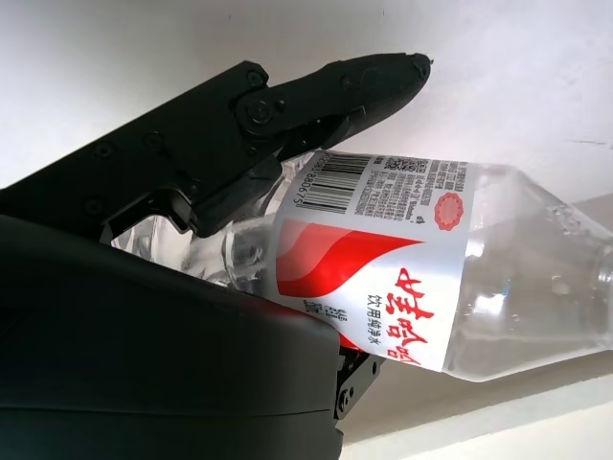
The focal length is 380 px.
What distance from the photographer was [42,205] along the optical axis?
0.062 m
